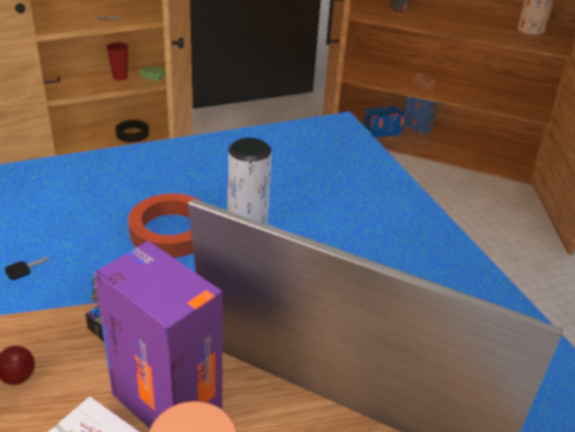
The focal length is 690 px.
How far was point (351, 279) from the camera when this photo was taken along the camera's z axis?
581 millimetres

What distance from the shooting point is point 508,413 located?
59.3 cm

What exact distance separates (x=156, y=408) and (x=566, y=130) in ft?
5.437

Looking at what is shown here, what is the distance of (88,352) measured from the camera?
29.03 inches

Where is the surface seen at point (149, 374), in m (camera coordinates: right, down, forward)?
(-0.123, 0.141, 0.609)

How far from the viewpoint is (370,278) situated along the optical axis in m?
0.569

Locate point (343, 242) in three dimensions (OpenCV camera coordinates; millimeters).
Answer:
(74, 35, 918)

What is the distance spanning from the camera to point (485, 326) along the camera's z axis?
1.781 ft

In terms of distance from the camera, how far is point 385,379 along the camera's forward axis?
0.642m

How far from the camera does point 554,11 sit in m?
2.128

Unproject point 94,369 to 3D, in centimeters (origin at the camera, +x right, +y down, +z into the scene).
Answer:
(-20.4, 16.3, 71.9)

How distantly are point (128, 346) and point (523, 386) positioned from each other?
334mm

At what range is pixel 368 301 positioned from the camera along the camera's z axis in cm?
58.7

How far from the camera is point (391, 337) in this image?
0.603 meters
